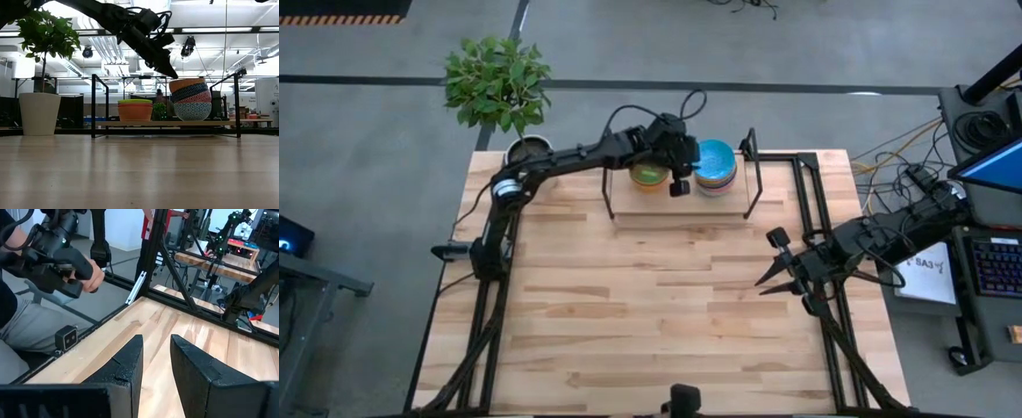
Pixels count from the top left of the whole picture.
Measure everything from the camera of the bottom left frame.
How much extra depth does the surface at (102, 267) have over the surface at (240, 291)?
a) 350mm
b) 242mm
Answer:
b
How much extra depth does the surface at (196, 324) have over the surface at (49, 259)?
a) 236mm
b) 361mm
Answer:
b
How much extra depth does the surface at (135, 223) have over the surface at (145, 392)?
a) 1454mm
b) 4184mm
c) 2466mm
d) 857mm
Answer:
b
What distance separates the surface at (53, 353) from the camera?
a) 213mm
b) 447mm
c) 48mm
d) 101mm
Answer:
b
